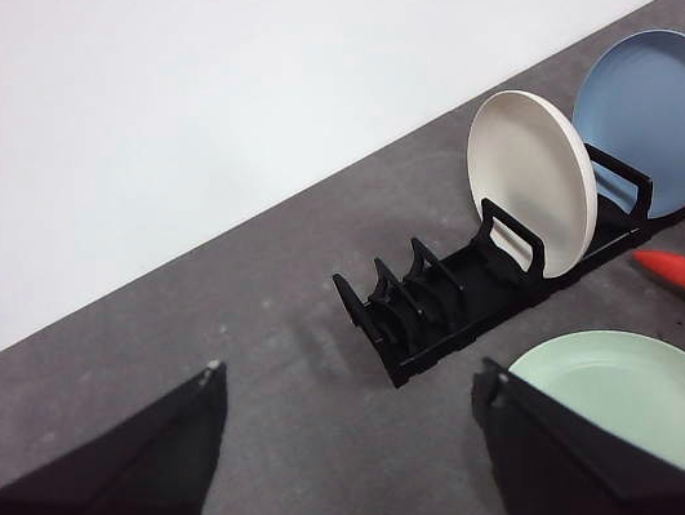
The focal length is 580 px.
Question: Find the depth of the point at (517, 403). Use centimeters.
Answer: 10.6

Question: Going by depth from the camera, is the point at (401, 371) the nearer one relative to the point at (404, 29)?
Answer: yes

Question: nearer the camera? the point at (321, 403) or the point at (359, 31)
Answer: point at (321, 403)

Question: What is the depth value of the point at (72, 154) (centimeters)?
Answer: 76.6

Question: In this picture, how far from the camera is the point at (199, 350) (centimeters)?
Answer: 74.6

Question: How much distance lies between the point at (517, 403) and the point at (321, 403), point to point (centimeters)?
Answer: 54.3

Question: What's the distance between the point at (404, 29) and the point at (199, 350) (centimeters)?
Answer: 53.7

